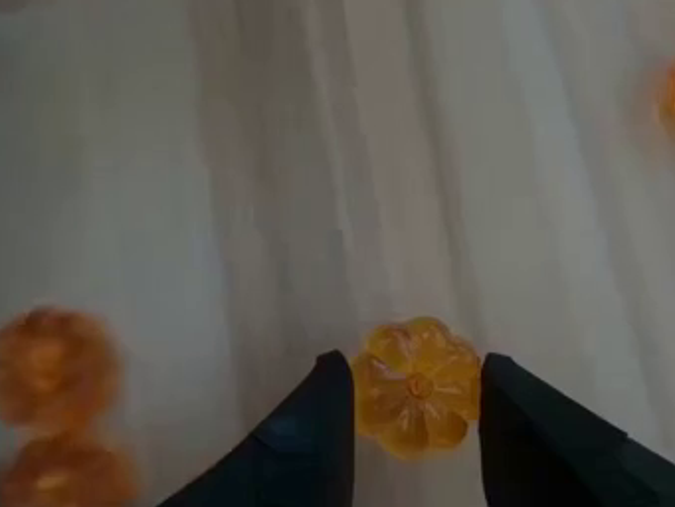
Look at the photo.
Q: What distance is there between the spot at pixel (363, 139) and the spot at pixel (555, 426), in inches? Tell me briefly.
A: Roughly 3 inches in a straight line.
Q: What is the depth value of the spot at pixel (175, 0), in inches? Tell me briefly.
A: Approximately 6 inches.
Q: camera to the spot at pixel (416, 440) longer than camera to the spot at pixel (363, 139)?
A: Nope
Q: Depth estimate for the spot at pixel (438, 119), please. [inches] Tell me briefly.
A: 6 inches, roughly.
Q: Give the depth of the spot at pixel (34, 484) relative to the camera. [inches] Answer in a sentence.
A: I'd say 5 inches.
